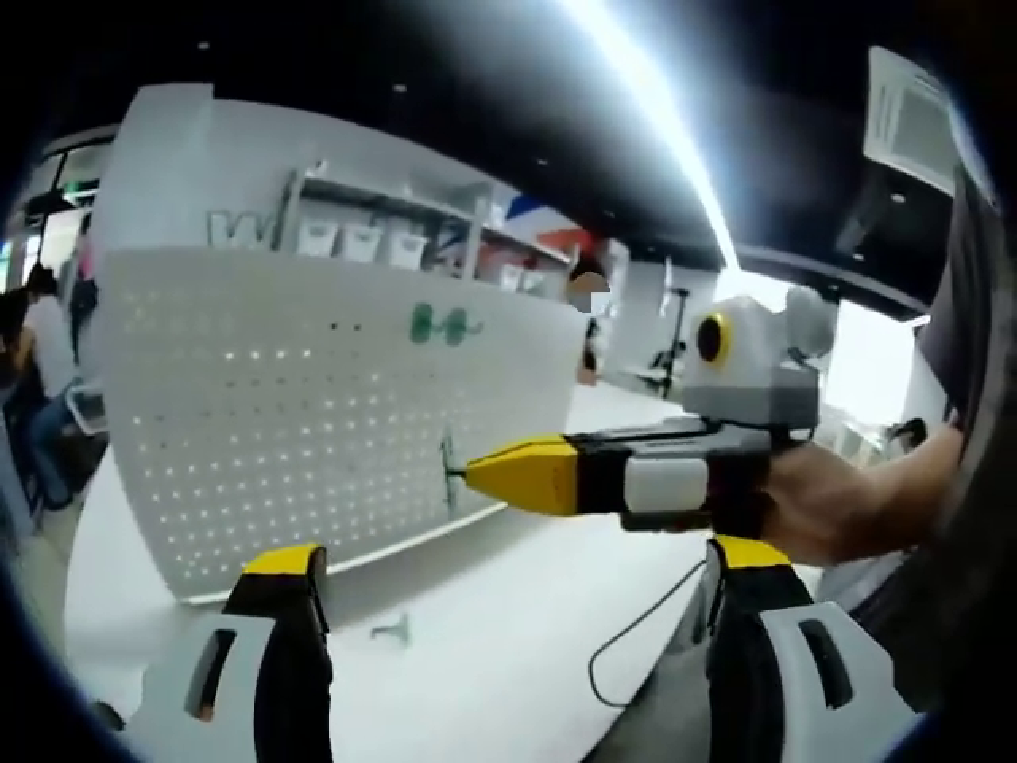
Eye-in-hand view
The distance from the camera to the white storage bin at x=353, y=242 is one thousand nine hundred three millimetres.
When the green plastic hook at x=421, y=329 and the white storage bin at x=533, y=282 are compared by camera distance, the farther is the white storage bin.
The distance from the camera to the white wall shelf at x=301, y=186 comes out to one thousand four hundred eighty-one millimetres.
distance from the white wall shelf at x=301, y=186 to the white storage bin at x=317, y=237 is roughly three hundred sixty-five millimetres
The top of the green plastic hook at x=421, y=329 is three hundred thirty-three millimetres above the work surface.
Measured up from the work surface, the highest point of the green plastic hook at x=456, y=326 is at three hundred twenty-nine millimetres.
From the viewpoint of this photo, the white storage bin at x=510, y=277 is three thousand one hundred eighty-two millimetres away.
